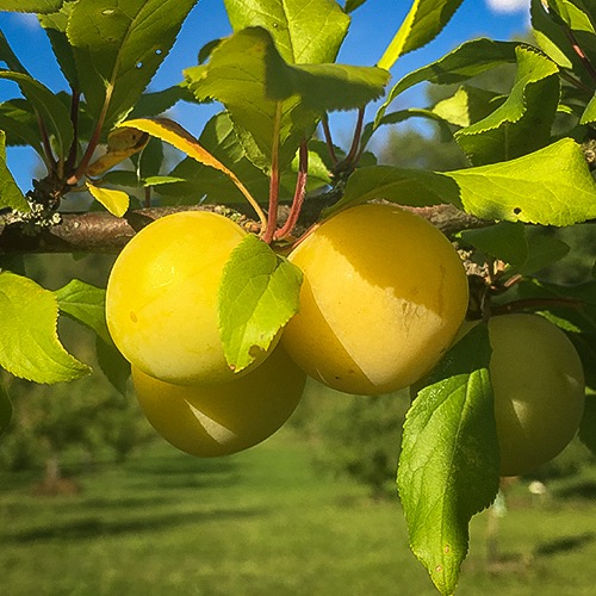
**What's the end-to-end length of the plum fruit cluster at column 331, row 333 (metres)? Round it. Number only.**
0.11

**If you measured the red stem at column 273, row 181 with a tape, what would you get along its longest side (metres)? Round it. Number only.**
0.03

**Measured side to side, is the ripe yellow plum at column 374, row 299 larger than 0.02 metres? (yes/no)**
yes

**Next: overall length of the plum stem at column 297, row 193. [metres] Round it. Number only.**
0.02

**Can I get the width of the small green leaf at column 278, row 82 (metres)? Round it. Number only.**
0.04

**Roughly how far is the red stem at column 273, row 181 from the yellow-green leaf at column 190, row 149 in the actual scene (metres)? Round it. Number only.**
0.02

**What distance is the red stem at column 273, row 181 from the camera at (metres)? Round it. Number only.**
0.29

